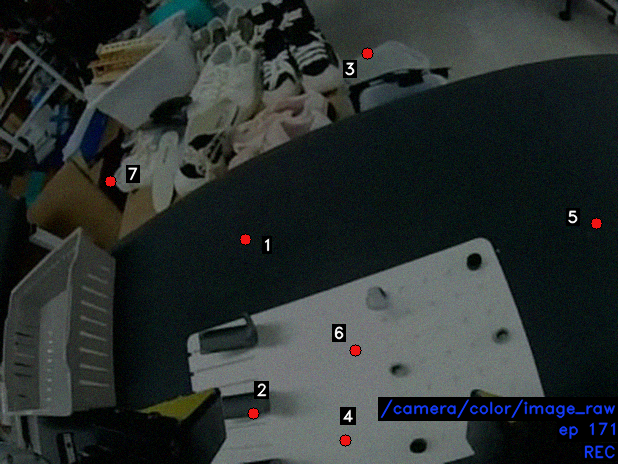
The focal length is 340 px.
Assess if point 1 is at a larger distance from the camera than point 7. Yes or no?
No
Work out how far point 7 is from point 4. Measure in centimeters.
172.1 cm
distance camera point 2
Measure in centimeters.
24.2 cm
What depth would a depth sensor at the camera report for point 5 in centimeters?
21.0 cm
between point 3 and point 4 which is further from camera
Point 3
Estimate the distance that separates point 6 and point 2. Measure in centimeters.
10.0 cm
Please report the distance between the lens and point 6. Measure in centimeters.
24.7 cm
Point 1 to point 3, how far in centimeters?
153.1 cm
